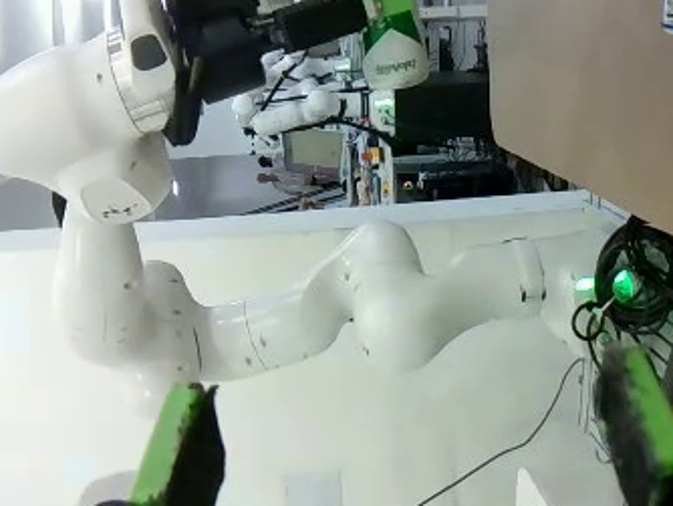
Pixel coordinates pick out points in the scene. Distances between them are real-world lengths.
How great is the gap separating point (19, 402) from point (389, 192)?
179.8cm

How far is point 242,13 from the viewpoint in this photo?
510 mm

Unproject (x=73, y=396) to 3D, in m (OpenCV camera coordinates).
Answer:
(-0.792, 0.438, 2.061)

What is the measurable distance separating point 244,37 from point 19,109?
0.606ft

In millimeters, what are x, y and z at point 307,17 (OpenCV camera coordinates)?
(-23, -169, 502)

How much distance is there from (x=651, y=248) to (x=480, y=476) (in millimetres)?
1615

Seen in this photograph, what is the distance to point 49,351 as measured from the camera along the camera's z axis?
2.018 meters

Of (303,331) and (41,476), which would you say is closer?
(303,331)

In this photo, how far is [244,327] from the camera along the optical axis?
0.921 m

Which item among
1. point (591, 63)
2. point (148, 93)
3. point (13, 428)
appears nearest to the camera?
point (148, 93)

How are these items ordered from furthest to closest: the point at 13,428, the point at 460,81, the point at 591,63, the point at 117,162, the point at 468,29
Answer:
the point at 468,29
the point at 460,81
the point at 13,428
the point at 591,63
the point at 117,162

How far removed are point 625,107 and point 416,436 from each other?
170.2cm

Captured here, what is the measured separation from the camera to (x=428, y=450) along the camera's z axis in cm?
223.4

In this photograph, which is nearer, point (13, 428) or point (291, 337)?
point (291, 337)

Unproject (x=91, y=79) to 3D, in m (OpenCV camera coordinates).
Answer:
(-0.185, -0.125, 0.509)

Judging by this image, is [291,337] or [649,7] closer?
[649,7]

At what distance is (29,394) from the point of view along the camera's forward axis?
2049 mm

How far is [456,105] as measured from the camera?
3165mm

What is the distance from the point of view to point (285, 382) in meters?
2.108

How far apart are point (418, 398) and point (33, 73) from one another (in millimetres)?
1824

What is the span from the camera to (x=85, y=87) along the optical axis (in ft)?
1.673

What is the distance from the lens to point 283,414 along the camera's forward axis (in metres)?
2.135

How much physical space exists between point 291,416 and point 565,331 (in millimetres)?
1316
